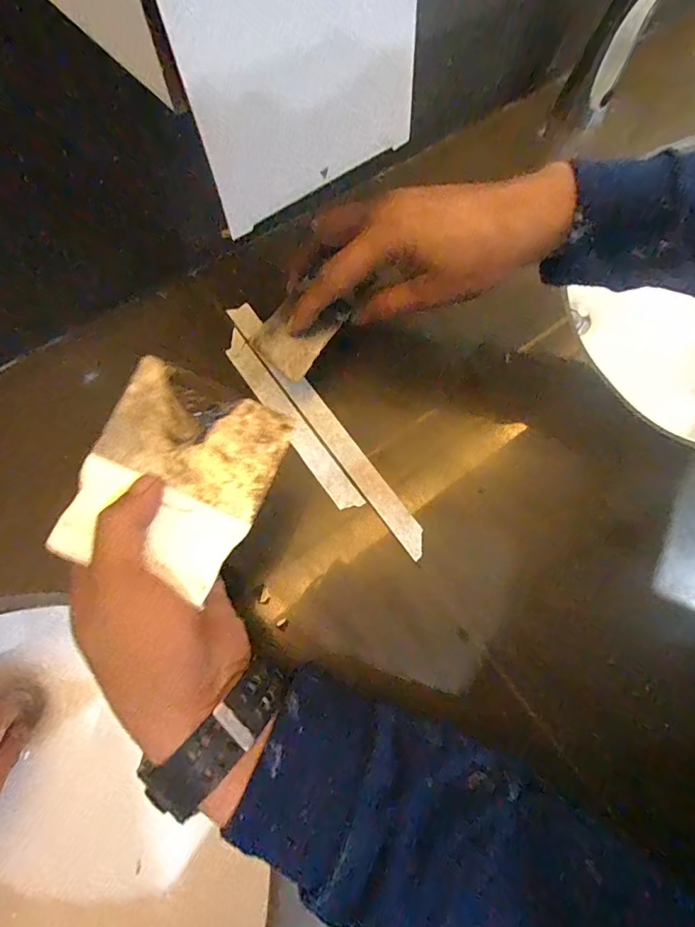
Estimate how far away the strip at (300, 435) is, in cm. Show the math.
Opposite edges: (230, 339), (353, 508)
True size ≈ 15.8 cm
Apparent size = √((353 - 230)² + (508 - 339)²) = 209 px
Focal length ≈ 440 px
Distance from the camera = focal length · true size / apparent size = 440 · 15.8 / 209 = 33.3 cm
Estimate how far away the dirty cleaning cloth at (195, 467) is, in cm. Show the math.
Opposite edges: (174, 366), (79, 565)
True size ≈ 11.2 cm
Apparent size = √((174 - 79)² + (565 - 366)²) = 221 px
Distance from the camera = focal length · true size / apparent size = 440 · 11.2 / 221 = 22.3 cm
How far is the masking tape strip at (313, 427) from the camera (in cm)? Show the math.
Opposite edges: (226, 312), (418, 562)
True size ≈ 23.9 cm
Apparent size = √((418 - 226)² + (562 - 312)²) = 315 px
Distance from the camera = focal length · true size / apparent size = 440 · 23.9 / 315 = 33.4 cm
